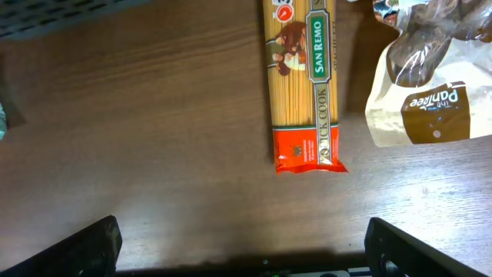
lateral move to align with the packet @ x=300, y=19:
right by 6 centimetres
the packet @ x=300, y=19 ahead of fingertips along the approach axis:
24 centimetres
